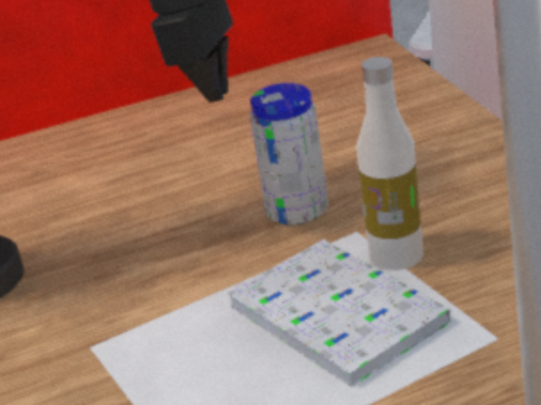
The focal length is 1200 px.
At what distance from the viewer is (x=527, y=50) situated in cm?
61.1

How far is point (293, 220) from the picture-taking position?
4.521 feet

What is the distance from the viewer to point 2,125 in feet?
5.503

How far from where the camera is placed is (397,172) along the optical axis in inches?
48.05

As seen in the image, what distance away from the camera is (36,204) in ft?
4.976

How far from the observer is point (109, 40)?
5.499ft

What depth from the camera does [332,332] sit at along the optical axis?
1.174m

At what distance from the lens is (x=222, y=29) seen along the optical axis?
50.79 inches

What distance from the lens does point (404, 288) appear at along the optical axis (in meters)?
1.221
